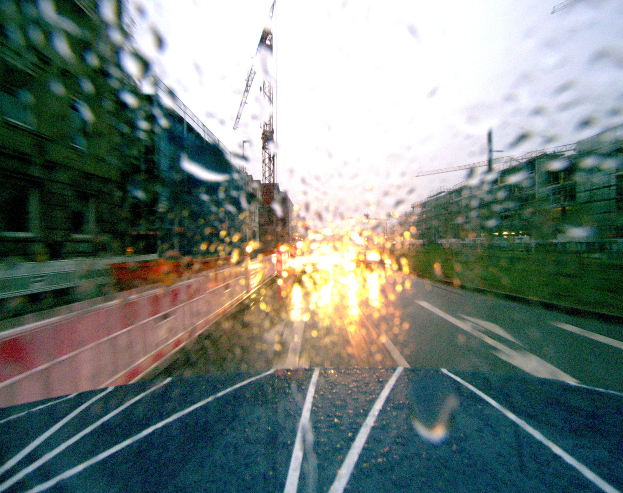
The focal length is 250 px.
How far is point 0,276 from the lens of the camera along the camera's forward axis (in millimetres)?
5975

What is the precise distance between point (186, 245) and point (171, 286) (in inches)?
548

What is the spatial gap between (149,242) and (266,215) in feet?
35.5

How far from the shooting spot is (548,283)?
9.01m

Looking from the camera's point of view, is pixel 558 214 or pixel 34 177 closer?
pixel 34 177

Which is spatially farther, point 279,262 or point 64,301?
point 279,262

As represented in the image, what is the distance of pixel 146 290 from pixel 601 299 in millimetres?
11329

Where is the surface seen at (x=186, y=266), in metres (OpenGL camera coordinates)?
(-3.10, -0.51, -6.22)

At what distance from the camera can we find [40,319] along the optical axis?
6.01 meters

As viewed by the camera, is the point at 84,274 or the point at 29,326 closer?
the point at 29,326

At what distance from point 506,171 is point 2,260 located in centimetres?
7934

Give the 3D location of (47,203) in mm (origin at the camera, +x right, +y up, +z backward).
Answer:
(-9189, 1481, -8823)

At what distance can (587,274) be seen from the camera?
12258 millimetres

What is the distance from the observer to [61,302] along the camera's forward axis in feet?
23.7

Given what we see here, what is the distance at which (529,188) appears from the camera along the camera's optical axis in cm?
5327

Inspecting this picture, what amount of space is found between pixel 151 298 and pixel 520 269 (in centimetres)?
1849

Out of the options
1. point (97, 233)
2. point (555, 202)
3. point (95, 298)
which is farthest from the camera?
point (555, 202)

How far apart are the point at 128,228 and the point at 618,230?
219ft

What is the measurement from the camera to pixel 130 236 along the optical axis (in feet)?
40.1

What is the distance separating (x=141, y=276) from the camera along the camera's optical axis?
5.42 meters

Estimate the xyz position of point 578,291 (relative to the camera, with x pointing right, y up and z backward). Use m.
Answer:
(8.23, -1.38, -7.35)

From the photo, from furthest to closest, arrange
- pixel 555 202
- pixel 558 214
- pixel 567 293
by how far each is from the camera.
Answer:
pixel 558 214
pixel 555 202
pixel 567 293

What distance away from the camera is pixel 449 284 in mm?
8512
